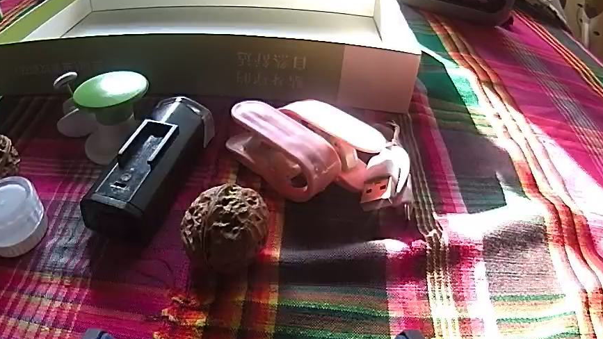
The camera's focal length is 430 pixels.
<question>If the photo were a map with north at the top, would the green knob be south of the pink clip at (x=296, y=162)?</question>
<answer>no</answer>
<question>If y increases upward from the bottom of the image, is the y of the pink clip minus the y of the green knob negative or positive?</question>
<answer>negative</answer>
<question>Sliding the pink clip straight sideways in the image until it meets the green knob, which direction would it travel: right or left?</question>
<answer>left</answer>
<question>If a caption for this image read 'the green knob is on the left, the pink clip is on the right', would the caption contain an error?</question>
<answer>no</answer>
